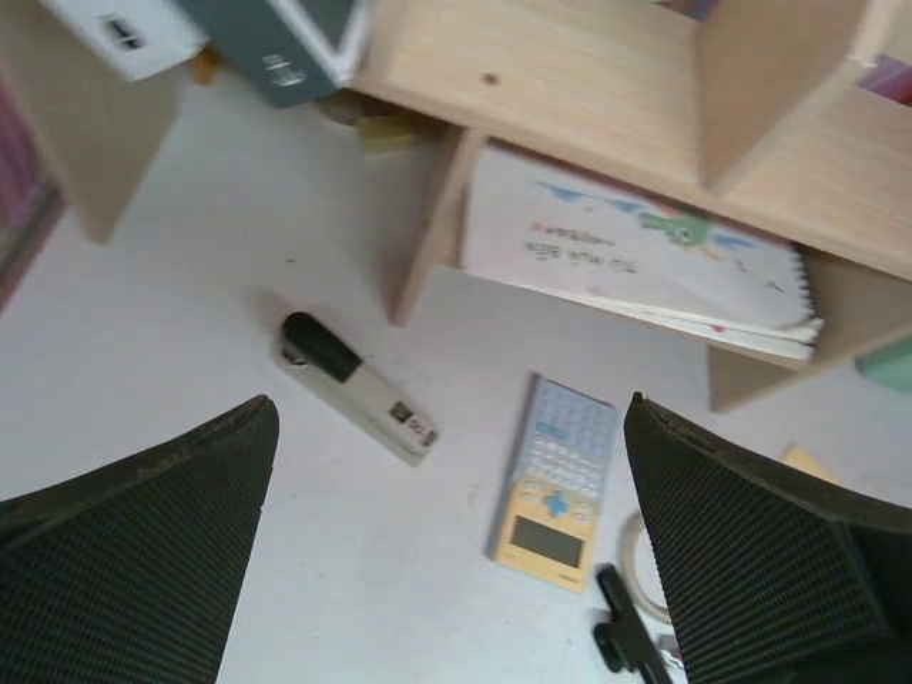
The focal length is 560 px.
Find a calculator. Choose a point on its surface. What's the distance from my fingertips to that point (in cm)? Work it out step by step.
Where the fingertips would meet: at (449, 408), depth: about 14.9 cm
Calculator: at (556, 490), depth: about 45.7 cm
Forward = object depth - fingertip depth = 45.7 - 14.9 = 30.8 cm
Right of the fingertips: about 8.3 cm
Down from the fingertips: about 10.4 cm
Straight-line distance = sqrt(forward^2 + right^2 + down^2) = sqrt(30.8^2 + 8.3^2 + 10.4^2) = 33.6 cm
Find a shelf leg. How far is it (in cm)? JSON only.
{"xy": [463, 143], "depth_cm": 29.2}
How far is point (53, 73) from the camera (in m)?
0.33
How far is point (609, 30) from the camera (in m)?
0.33
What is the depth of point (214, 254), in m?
0.47
